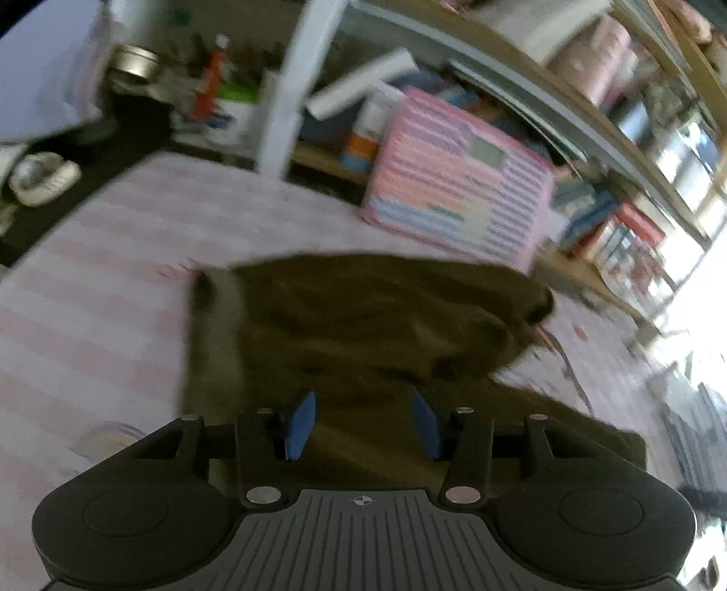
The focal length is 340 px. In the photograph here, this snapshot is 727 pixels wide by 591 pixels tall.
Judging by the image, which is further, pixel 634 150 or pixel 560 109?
pixel 560 109

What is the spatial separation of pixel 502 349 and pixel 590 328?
0.379 m

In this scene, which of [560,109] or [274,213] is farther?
[560,109]

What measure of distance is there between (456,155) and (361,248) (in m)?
0.220

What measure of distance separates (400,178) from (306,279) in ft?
0.833

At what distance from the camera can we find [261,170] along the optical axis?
46.7 cm

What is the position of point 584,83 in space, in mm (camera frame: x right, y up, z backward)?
(335, 350, -345)

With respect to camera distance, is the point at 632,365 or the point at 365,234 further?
the point at 632,365

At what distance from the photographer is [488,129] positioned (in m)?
0.460

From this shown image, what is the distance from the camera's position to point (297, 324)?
25.6 centimetres

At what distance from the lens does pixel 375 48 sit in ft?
1.786

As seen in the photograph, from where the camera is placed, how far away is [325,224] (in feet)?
1.400

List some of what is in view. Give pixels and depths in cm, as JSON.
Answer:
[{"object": "olive-brown garment", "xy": [373, 318], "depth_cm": 28.4}, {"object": "pink checked mat", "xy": [105, 291], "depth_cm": 22.8}]

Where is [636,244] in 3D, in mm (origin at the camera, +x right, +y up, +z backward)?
(647, 164, -605)

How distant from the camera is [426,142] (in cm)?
44.8

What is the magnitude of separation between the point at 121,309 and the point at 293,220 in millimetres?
241

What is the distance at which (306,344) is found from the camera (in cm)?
23.8

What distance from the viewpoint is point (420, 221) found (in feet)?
1.590
